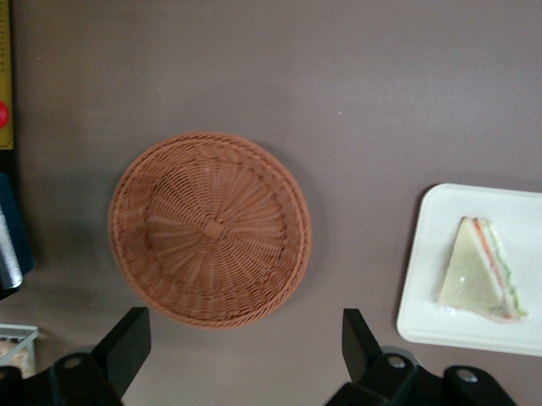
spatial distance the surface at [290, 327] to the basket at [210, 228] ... 21.8 cm.
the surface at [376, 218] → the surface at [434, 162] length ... 11.8 cm.
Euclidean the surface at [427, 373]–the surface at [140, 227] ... 47.5 cm.
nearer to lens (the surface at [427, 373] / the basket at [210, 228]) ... The surface at [427, 373].
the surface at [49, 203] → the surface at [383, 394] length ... 58.8 cm.
